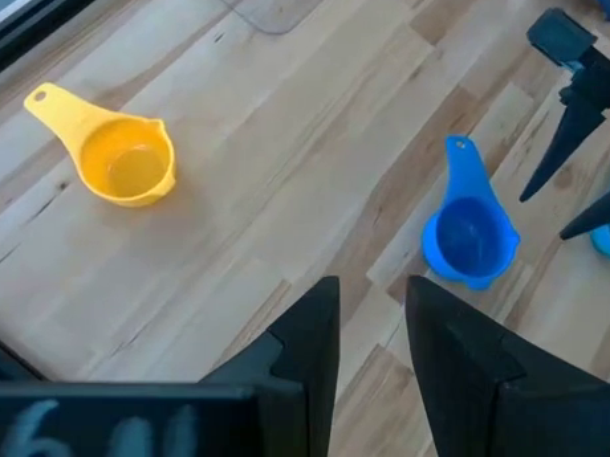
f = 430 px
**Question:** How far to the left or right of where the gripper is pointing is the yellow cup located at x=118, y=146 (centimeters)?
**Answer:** left 19.8 cm

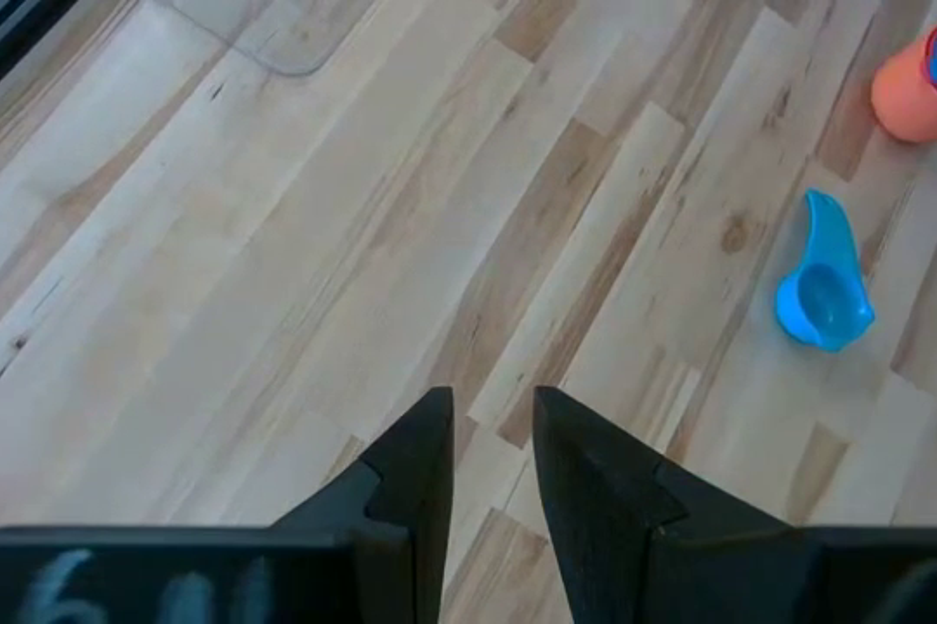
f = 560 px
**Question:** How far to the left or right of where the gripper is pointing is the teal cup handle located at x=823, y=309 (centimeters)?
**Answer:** right 26.0 cm

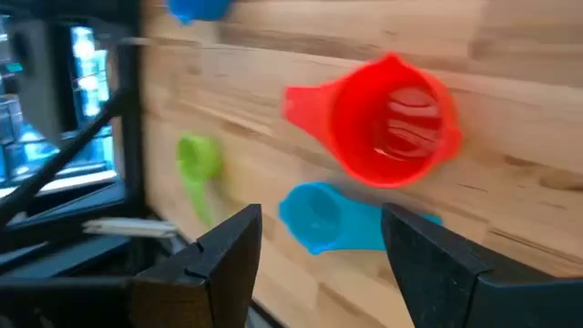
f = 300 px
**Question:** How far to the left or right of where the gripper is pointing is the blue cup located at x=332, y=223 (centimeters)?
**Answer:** right 2.2 cm

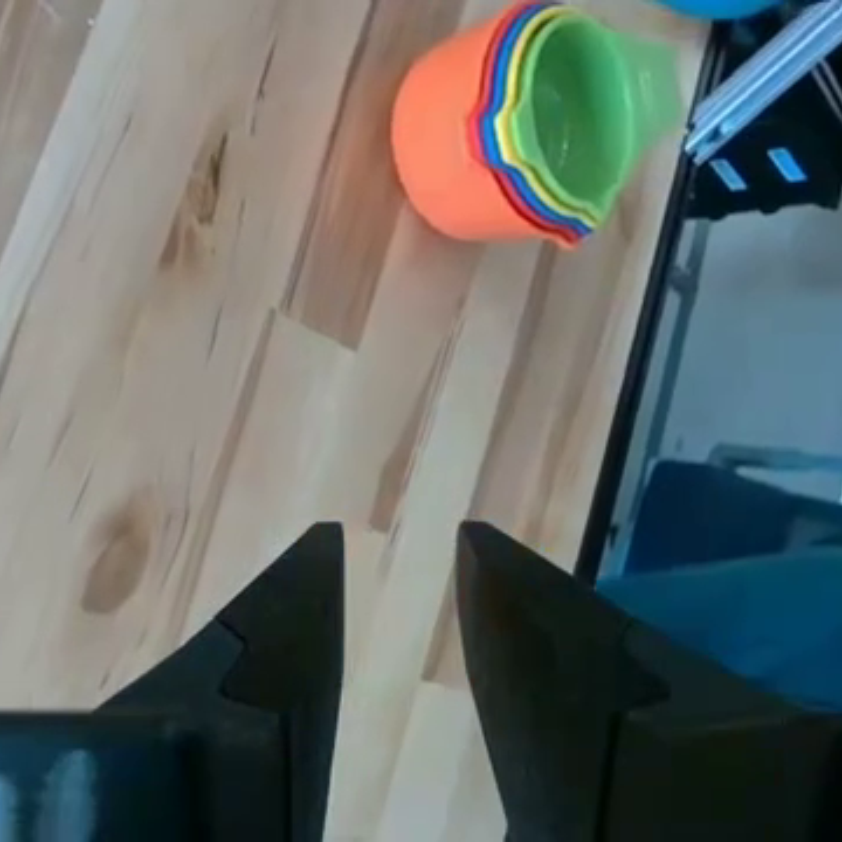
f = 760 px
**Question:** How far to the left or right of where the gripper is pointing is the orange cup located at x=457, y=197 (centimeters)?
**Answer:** right 3.4 cm

